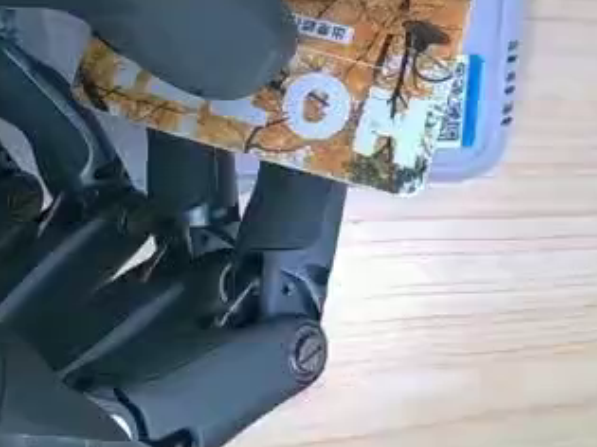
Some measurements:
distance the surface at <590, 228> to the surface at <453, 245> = 4.2 cm
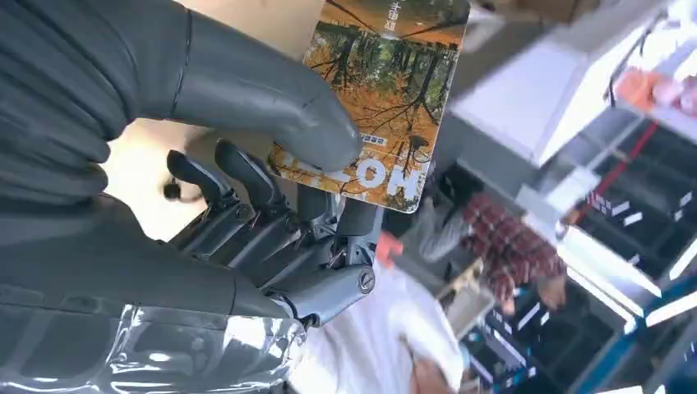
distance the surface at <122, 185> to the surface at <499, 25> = 46.5 cm
